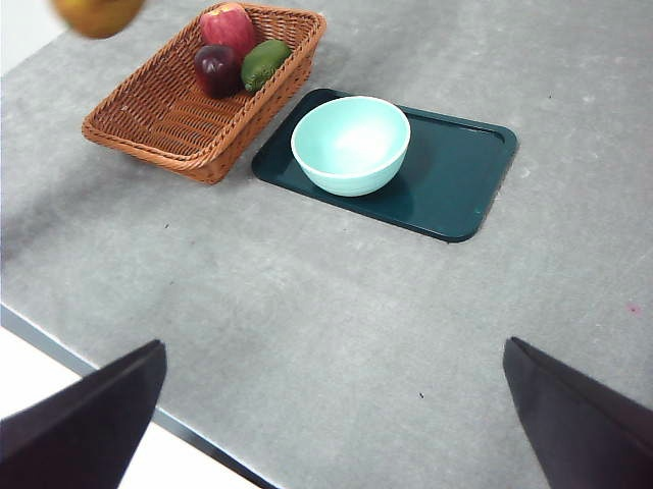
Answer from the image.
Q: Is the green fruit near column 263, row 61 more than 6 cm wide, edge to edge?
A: No.
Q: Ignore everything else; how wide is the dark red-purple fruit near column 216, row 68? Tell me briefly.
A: About 5.5 cm.
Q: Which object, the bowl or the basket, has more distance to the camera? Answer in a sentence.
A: The basket is more distant.
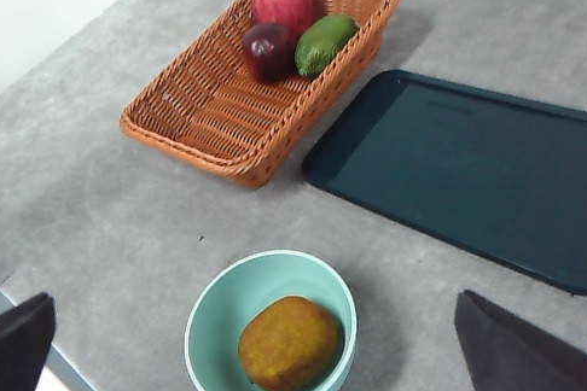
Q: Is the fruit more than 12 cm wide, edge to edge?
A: No.
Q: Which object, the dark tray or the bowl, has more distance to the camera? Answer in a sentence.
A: The dark tray is more distant.
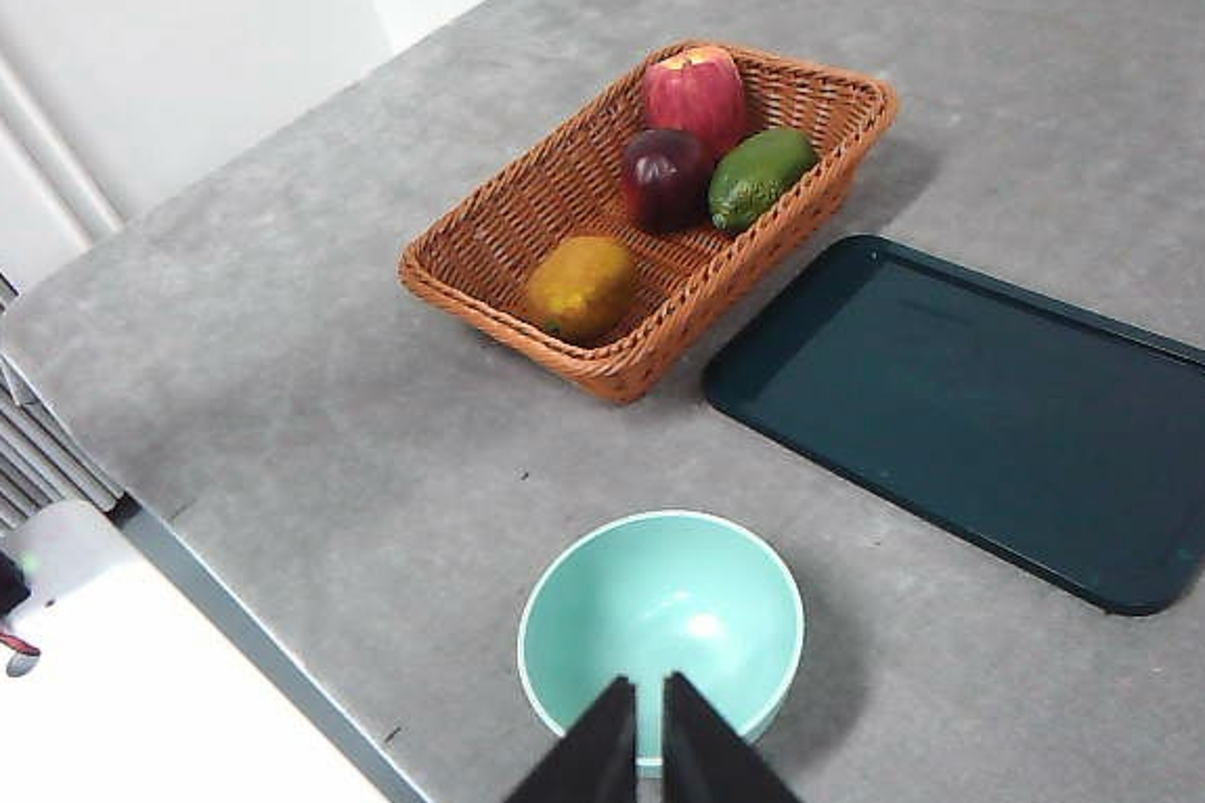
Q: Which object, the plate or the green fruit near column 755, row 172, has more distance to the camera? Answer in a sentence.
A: The green fruit is more distant.
